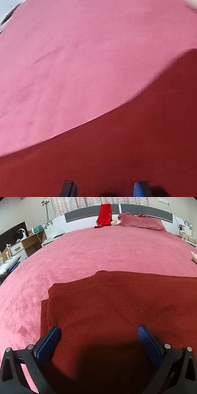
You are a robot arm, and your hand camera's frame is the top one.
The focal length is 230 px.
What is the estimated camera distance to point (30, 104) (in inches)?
14.55

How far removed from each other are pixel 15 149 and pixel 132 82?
18.7cm

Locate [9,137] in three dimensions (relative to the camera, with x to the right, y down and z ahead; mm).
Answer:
(-141, 60, 346)

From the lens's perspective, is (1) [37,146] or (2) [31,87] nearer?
(1) [37,146]

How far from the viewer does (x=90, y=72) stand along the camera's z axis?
310 millimetres

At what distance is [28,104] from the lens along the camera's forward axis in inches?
14.73

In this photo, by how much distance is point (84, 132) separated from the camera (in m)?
0.229

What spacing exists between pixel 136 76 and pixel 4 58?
658 mm

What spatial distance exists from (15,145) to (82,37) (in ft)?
0.710

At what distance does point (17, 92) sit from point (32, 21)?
521 mm

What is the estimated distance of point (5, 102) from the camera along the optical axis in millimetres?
459

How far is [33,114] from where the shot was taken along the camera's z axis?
1.108 feet

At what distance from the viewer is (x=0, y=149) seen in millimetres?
343

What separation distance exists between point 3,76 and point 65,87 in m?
0.360

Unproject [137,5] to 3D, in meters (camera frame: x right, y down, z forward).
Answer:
(0.062, -0.154, 0.360)

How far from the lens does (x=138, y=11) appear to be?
342mm

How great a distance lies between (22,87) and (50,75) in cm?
8.7

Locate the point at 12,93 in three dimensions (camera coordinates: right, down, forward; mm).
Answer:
(-180, -13, 465)

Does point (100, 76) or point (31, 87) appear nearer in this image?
point (100, 76)

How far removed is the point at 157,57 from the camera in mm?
242
